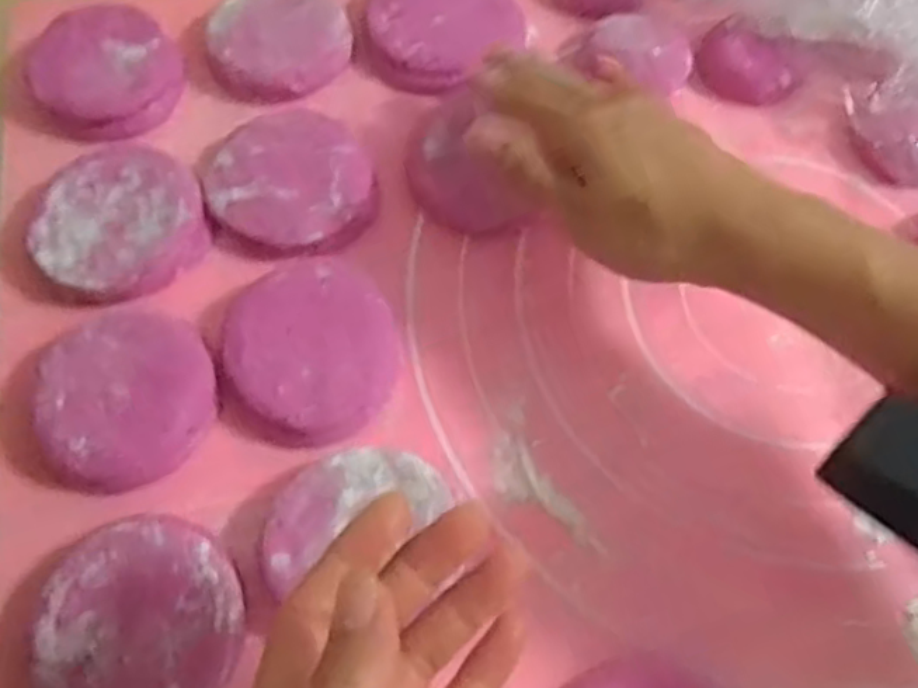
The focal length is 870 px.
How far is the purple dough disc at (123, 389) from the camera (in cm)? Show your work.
Opposite edges: (30, 401), (216, 401)
Physical size ≈ 7.6 cm
Size in pixels = 216 − 30 = 186 px
Distance from the camera = focal length × physical size / size in pixels = 870 × 7.6 / 186 = 35.5 cm
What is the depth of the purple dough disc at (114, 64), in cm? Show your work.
Opposite edges: (25, 72), (184, 72)
Physical size ≈ 7.9 cm
Size in pixels = 184 − 25 = 159 px
Distance from the camera = focal length × physical size / size in pixels = 870 × 7.9 / 159 = 43.2 cm
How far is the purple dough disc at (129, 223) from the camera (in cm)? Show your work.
Opposite edges: (25, 241), (210, 241)
Physical size ≈ 8.3 cm
Size in pixels = 210 − 25 = 185 px
Distance from the camera = focal length × physical size / size in pixels = 870 × 8.3 / 185 = 39.0 cm
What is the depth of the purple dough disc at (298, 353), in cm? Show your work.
Opposite edges: (309, 259), (309, 447)
Physical size ≈ 8.0 cm
Size in pixels = 447 − 259 = 188 px
Distance from the camera = focal length × physical size / size in pixels = 870 × 8.0 / 188 = 37.0 cm
